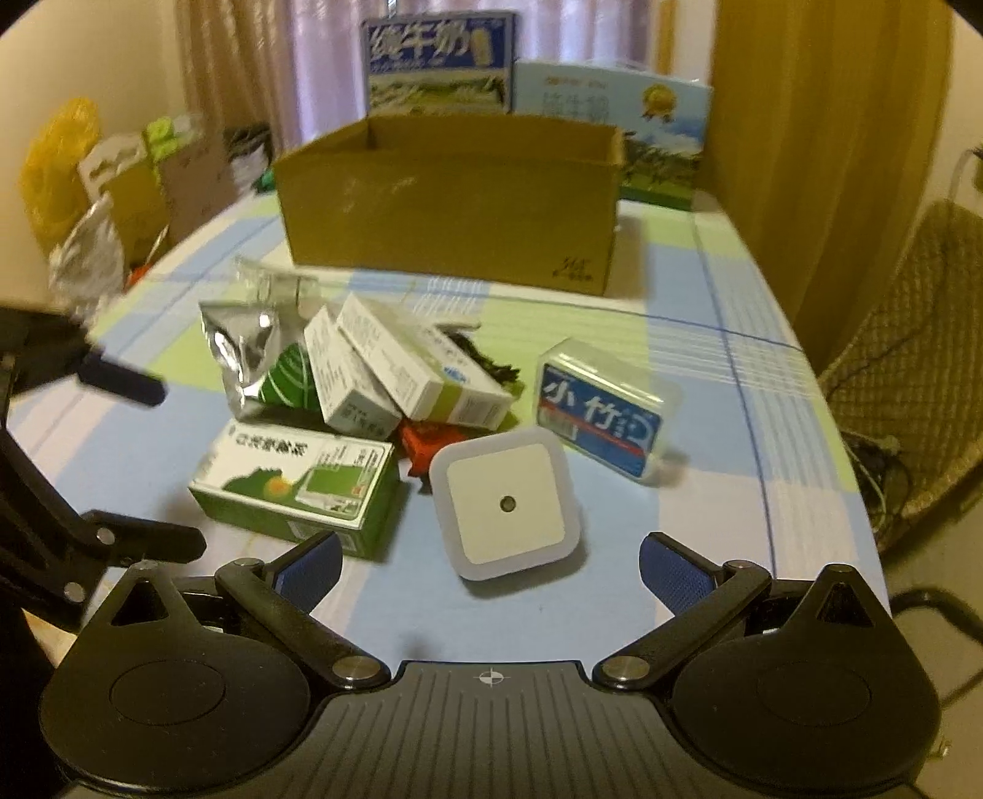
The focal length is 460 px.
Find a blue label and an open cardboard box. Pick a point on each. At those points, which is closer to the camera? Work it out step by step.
Blue label: pixel (603, 418), depth ~ 25.2 cm
Open cardboard box: pixel (449, 203), depth ~ 36.9 cm
Comparison: 25.2 < 36.9
Closer to the camera: blue label
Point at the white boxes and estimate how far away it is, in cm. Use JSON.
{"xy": [394, 363], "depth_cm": 25.5}
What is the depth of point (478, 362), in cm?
32.1
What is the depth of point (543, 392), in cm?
26.9
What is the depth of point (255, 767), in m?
0.035
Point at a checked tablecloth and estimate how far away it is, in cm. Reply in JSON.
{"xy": [707, 381], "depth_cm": 32.9}
